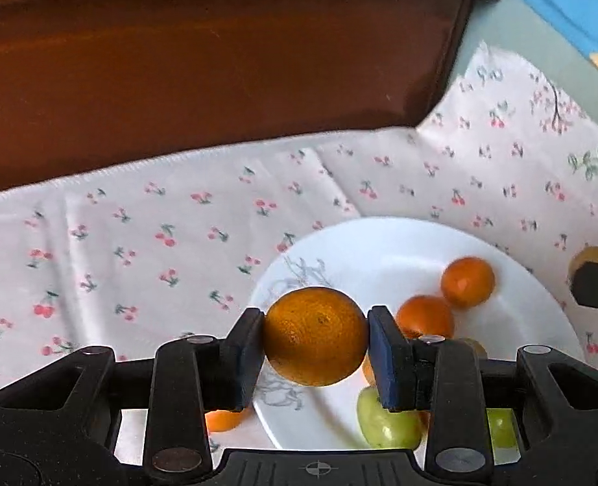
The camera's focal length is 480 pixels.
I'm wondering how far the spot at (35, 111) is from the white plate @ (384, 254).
around 9.5 inches
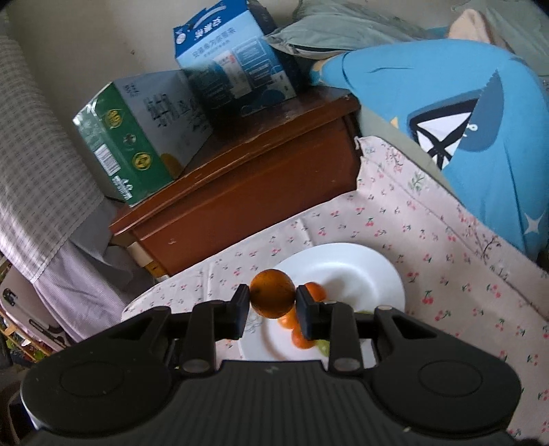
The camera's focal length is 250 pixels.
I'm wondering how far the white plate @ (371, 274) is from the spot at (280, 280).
around 7.3 inches
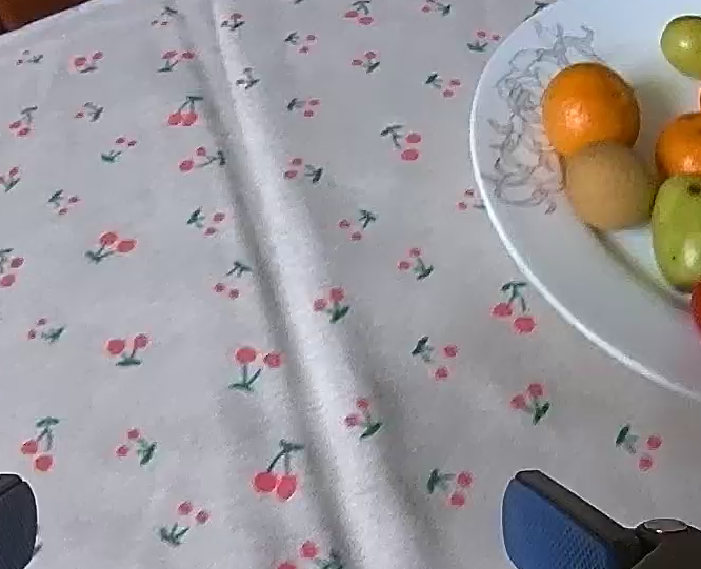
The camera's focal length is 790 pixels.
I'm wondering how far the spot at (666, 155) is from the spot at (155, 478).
around 7.2 inches
